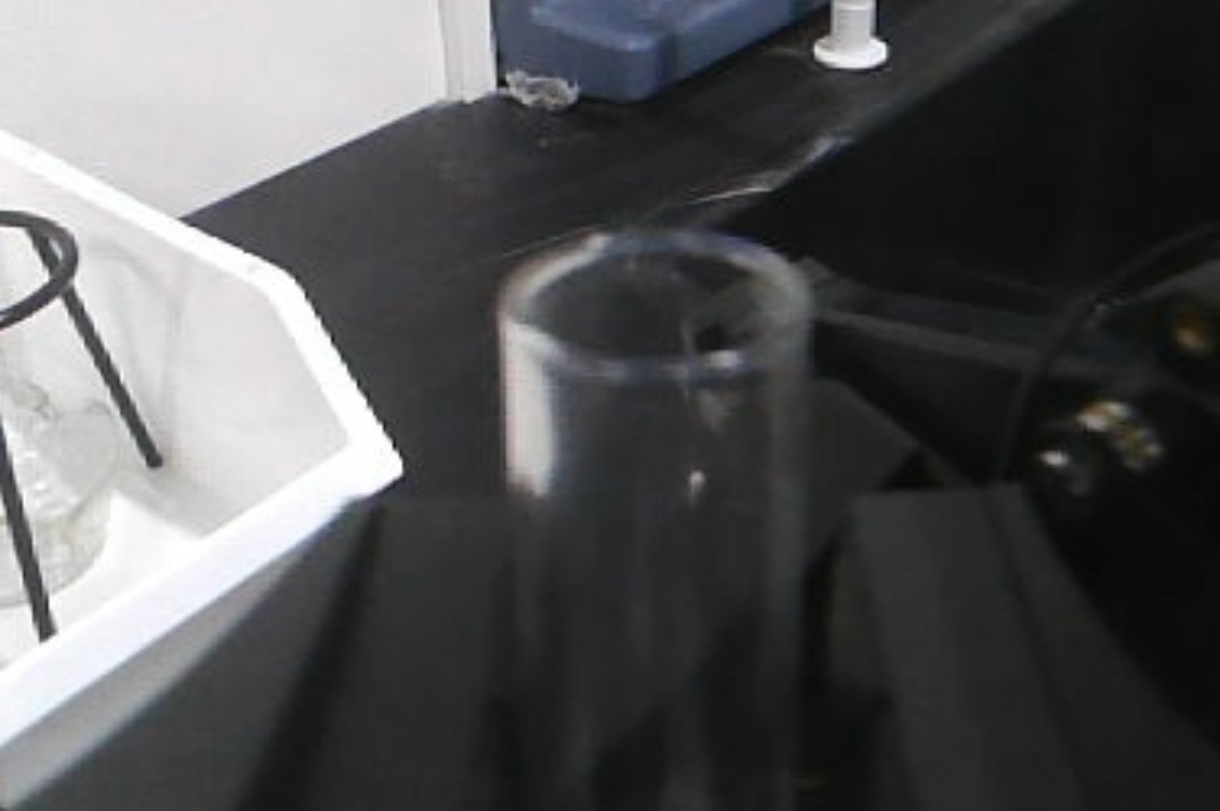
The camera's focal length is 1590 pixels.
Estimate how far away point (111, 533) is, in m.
0.587
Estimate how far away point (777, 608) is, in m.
0.099
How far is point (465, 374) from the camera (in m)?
0.677
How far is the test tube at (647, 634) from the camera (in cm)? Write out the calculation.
Physical size ≈ 1.8 cm
Opposite edges: (511, 634), (799, 634)
Size in the image = 799 - 511 = 288 px
Distance from the camera = focal length × physical size / size in the image = 1590 × 1.8 / 288 = 9.9 cm
